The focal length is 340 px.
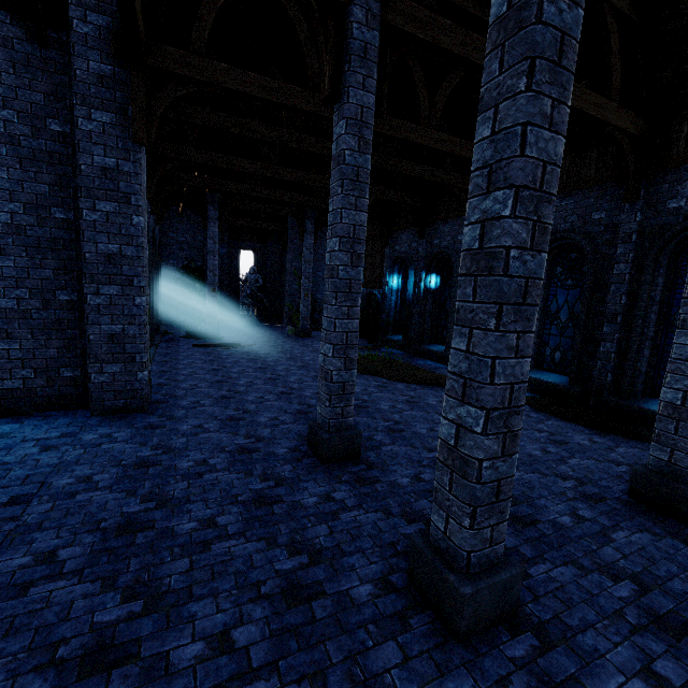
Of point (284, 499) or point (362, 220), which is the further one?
point (362, 220)

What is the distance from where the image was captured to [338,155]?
5.07 m

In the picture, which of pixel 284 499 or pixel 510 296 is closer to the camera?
pixel 510 296

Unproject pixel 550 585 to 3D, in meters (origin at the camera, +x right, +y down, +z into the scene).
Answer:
(2.08, 2.42, 3.45)

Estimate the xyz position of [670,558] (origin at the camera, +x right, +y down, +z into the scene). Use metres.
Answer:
(3.73, 2.45, 3.93)

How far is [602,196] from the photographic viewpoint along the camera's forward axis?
885 cm

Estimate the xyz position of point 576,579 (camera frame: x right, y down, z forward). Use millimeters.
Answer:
(2393, 2426, 3537)

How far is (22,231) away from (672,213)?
43.6 feet

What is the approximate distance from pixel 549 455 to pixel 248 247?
23.3m

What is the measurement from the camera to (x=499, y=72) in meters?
2.48

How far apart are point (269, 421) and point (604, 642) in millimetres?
5761

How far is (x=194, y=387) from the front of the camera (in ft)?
30.2

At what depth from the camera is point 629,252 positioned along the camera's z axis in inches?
326

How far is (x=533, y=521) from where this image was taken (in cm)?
443

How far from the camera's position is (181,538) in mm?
3779

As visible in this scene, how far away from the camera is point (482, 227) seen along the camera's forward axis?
263 cm

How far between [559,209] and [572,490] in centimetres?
813

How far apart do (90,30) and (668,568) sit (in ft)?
37.4

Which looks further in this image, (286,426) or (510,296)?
(286,426)

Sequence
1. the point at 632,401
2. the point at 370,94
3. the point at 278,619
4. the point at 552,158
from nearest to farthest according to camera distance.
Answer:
the point at 552,158
the point at 278,619
the point at 370,94
the point at 632,401

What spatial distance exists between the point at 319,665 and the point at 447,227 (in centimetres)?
1422

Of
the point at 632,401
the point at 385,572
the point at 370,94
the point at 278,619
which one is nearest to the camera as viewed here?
the point at 278,619

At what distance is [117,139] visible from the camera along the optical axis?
6.34 meters
